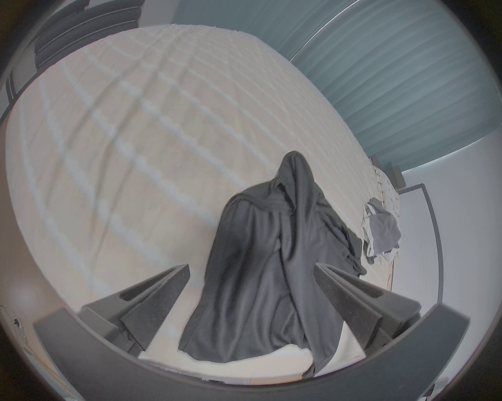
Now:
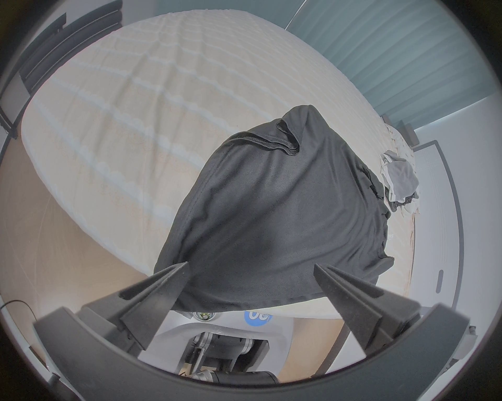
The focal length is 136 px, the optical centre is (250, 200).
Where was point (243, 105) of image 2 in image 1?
[204, 161]
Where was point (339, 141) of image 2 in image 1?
[318, 202]
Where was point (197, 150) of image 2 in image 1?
[135, 225]
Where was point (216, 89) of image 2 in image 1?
[176, 136]
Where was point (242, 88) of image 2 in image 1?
[210, 135]
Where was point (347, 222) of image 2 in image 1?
[311, 296]
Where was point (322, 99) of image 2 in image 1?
[308, 147]
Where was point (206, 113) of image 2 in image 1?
[154, 172]
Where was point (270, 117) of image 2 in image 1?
[235, 177]
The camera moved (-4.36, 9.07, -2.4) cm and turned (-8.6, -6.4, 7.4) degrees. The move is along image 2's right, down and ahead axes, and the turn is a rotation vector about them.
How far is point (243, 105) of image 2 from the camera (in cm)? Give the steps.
Match in image 1: (204, 161)
Lens distortion: too large to triangulate
Depth ≈ 21.1 cm
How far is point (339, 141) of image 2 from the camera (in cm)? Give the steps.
Match in image 1: (318, 202)
Lens distortion: too large to triangulate
Depth ≈ 29.2 cm
